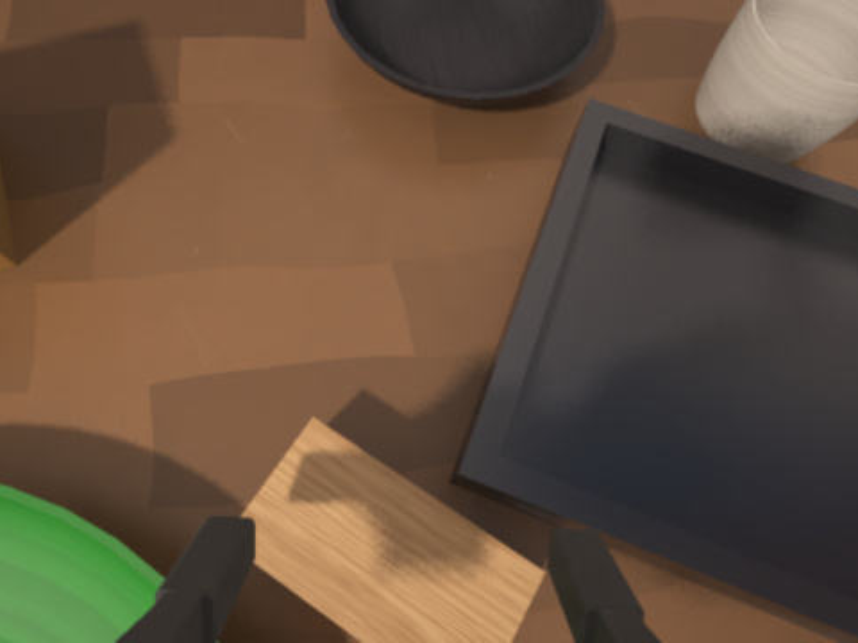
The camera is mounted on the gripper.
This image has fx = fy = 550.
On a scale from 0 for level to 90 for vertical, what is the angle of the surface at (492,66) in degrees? 0
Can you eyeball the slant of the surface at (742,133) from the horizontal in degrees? 81
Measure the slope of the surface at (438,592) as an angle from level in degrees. 0
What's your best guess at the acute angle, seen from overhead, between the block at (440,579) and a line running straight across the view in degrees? 32
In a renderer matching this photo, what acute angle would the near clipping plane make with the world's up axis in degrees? 67
